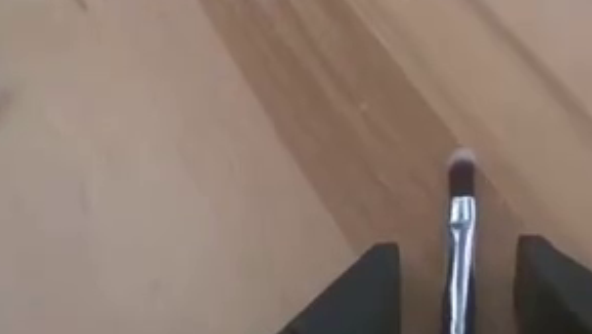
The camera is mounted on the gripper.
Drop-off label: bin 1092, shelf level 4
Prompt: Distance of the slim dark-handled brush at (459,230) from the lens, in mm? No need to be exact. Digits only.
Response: 85

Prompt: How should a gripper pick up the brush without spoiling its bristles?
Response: Gently, by the handle

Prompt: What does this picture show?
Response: A small brush with a shiny metal ferrule lies on a wooden surface between the dark fingers of a gripper.

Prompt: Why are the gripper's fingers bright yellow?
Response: They aren't yellow; the gripper's fingers are black or very dark.

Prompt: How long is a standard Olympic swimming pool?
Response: A standard Olympic swimming pool is 50 metres long.

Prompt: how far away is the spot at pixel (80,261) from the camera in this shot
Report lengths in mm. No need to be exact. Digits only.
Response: 99

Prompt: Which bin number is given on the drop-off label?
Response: The label gives bin 1092.

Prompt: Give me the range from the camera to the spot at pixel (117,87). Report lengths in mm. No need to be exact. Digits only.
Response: 106

